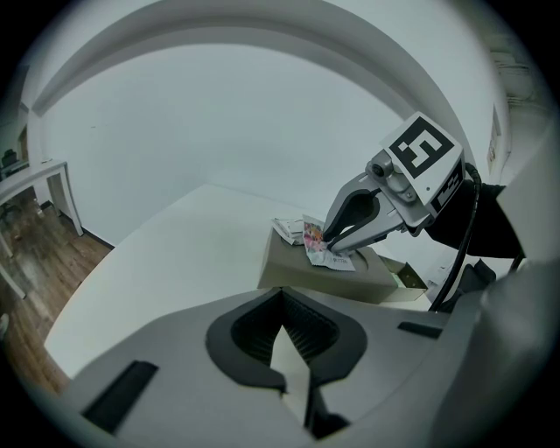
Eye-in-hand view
Measure the point located at (298, 272) to the spot at (255, 177), straight line. A rough figure will do. 423 millimetres
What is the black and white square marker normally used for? It lets a camera track the position and orientation of what it's attached to.
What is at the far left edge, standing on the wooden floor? a white table
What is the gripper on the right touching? a small printed packet
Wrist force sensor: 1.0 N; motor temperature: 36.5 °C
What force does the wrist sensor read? 1.0 N
Along the camera's viewing axis, how much farther is the point located at (315, 239) than the point located at (298, 272)? A rough figure will do. 40 millimetres
